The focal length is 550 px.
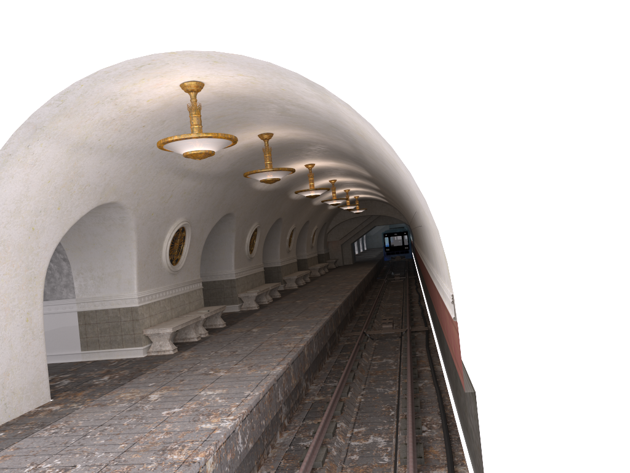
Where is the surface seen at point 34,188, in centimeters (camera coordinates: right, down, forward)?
(-359, -61, 699)

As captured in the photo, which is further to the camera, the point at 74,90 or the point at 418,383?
the point at 418,383

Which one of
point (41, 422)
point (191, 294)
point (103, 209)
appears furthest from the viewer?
point (191, 294)

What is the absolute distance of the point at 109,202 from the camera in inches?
351

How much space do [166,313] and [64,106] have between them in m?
6.22

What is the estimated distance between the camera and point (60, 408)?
732 centimetres

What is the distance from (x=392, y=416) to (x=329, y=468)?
88.7 inches

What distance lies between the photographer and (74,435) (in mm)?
6099

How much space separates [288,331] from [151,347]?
2.82m

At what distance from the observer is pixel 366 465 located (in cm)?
724

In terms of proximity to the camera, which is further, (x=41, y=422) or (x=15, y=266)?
(x=15, y=266)

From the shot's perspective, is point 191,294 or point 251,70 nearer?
point 251,70

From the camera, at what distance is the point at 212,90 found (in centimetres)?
727

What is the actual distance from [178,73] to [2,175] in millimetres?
2352

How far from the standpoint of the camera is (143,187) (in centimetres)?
957

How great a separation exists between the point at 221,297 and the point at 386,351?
5.38m

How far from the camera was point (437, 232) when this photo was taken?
217 inches

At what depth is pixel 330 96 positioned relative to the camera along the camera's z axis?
18.9 ft

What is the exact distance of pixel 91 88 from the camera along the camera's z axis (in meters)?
6.18

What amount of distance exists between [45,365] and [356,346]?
7498 millimetres

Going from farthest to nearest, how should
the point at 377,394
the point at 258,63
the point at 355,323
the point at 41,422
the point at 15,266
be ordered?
1. the point at 355,323
2. the point at 377,394
3. the point at 15,266
4. the point at 41,422
5. the point at 258,63

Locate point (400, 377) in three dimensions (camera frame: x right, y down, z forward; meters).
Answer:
(1.73, 2.84, 10.99)

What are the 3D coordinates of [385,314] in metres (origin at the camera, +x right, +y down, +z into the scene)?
(2.63, 2.91, 20.39)
